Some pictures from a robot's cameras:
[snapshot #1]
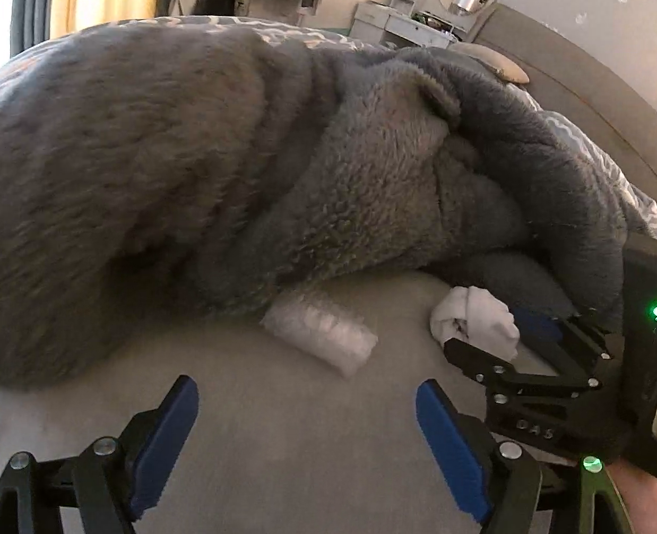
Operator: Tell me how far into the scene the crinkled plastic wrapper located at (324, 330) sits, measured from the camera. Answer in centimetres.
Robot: 17.6cm
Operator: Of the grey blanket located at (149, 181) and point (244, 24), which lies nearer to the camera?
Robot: the grey blanket located at (149, 181)
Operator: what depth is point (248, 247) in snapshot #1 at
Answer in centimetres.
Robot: 11.9cm
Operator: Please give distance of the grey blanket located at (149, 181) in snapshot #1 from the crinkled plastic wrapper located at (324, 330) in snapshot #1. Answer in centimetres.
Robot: 12.2cm
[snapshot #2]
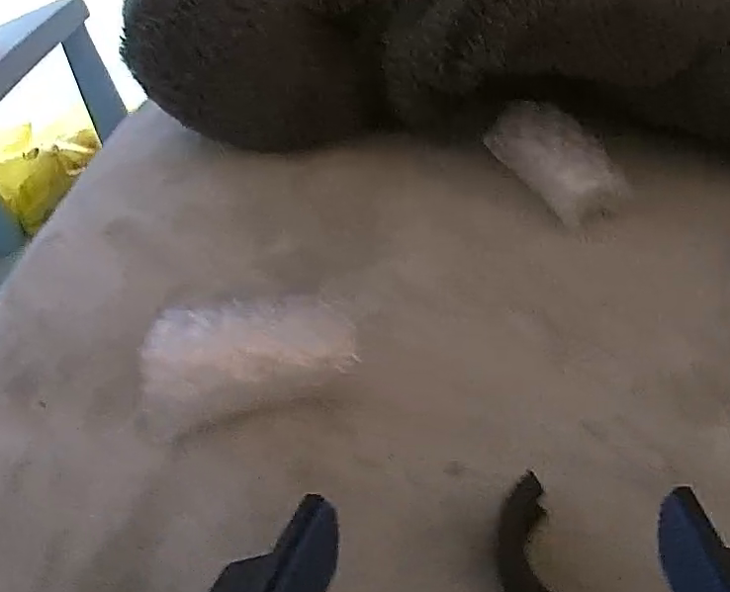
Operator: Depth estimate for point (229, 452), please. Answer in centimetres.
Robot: 18.3cm
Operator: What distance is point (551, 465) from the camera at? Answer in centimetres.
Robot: 16.5cm
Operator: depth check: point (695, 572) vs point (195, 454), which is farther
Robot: point (195, 454)
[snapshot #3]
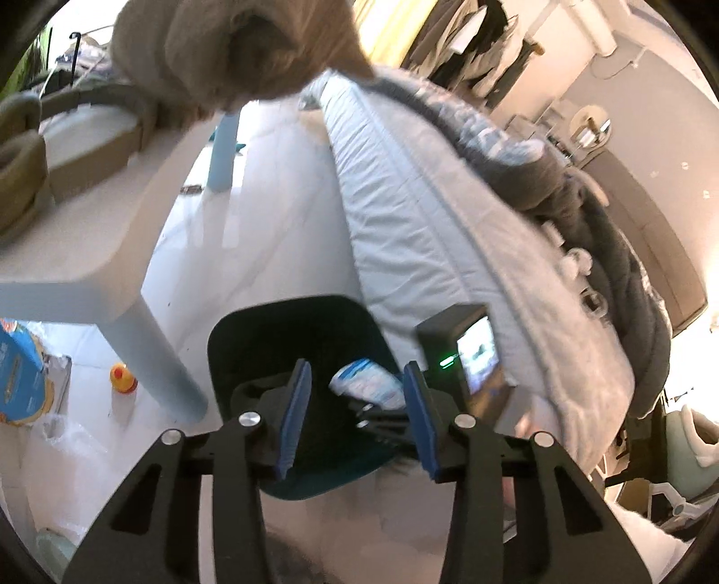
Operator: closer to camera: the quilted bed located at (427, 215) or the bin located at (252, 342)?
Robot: the bin
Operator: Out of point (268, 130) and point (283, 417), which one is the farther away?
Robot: point (268, 130)
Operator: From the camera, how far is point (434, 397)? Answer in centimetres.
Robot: 9.2cm
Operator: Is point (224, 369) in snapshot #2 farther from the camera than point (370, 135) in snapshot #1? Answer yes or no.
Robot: yes
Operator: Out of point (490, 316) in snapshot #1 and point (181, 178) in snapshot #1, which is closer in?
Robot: point (181, 178) in snapshot #1
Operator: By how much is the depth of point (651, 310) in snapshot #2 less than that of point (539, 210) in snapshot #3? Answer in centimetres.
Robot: 24.2cm
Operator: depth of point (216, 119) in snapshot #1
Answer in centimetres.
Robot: 9.7cm
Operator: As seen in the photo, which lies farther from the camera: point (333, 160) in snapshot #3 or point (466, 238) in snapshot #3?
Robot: point (333, 160) in snapshot #3
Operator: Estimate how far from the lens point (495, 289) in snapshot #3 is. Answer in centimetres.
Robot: 29.1cm
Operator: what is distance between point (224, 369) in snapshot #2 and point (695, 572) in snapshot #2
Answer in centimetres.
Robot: 13.4cm
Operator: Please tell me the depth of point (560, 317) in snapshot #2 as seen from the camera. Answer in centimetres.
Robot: 20.4cm
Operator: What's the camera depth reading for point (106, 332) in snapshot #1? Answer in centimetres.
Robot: 9.7cm
